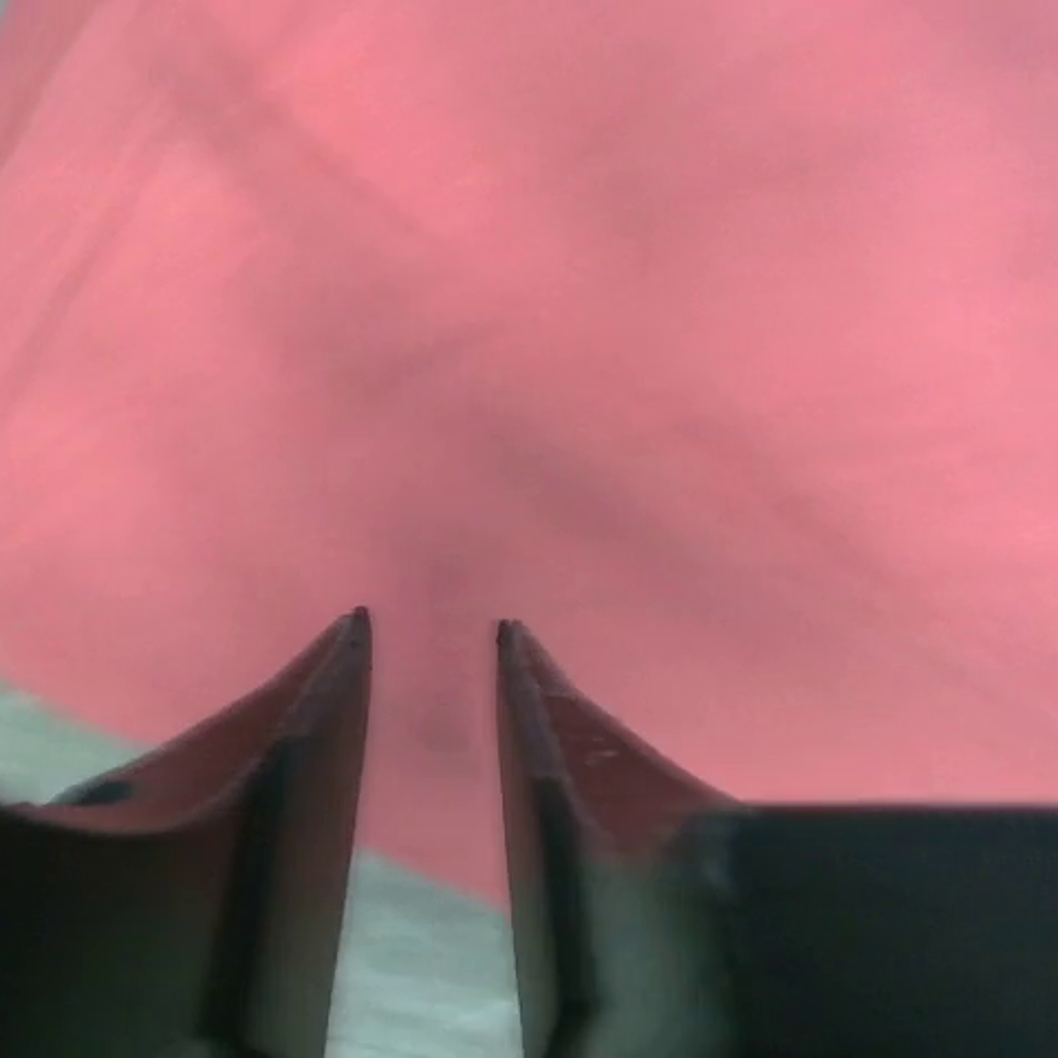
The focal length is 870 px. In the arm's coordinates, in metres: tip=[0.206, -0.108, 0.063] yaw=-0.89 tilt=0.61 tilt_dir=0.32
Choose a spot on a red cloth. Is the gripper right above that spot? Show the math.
Red cloth: pixel (646, 331)
Where the gripper would land: (389, 543)
Offset right in the image ≈ 0.057 m
Offset up in the image ≈ 0.047 m
Image right, in the arm's axes = (cos(yaw), sin(yaw)) = (cos(-0.89), sin(-0.89)) = (0.629, -0.777)
Image up, in the arm's axes = (-sin(yaw), cos(yaw)) = (0.777, 0.629)
Move = offset right * image right + offset up * image up = 0.057 * (0.629, -0.777) + 0.047 * (0.777, 0.629) = (0.072, -0.015) m
Target = tip + move = (0.206, -0.108) + (0.072, -0.015) = (0.278, -0.123) m
Distance to move = sqrt(0.072^2 + (-0.015)^2) = 0.074 m
Lined up (within 0.02 m)? 0.074 >= 0.02, so no
